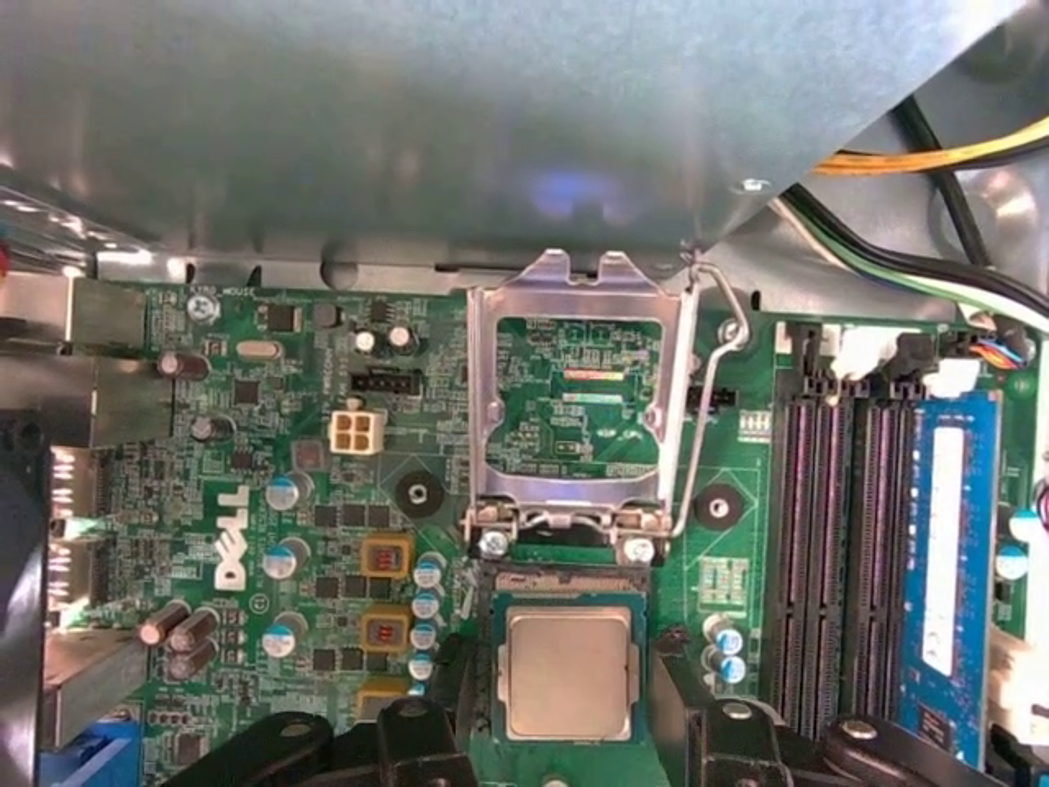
Question: In this image, is the small square silvery-grey cpu @ column 566, row 674 narrower than 40 mm?
A: No B: Yes
Answer: B: Yes

Question: What is the true 3D distance from the small square silvery-grey cpu @ column 566, row 674 to the green motherboard @ column 748, row 566?
A: 53 mm B: 81 mm
Answer: A: 53 mm

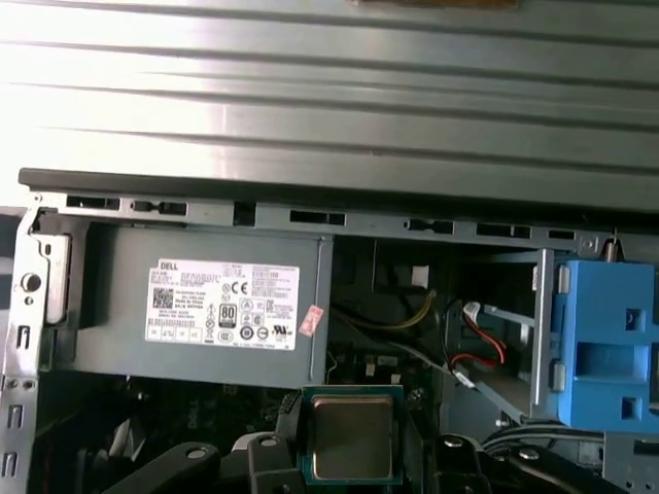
Question: In this image, is the grey power supply @ column 196, row 309 narrower than 30 mm?
A: Yes B: No
Answer: B: No

Question: What is the true 3D distance from the cpu @ column 354, row 438 to the blue drive cage @ column 608, row 349?
A: 71 mm B: 139 mm
Answer: B: 139 mm

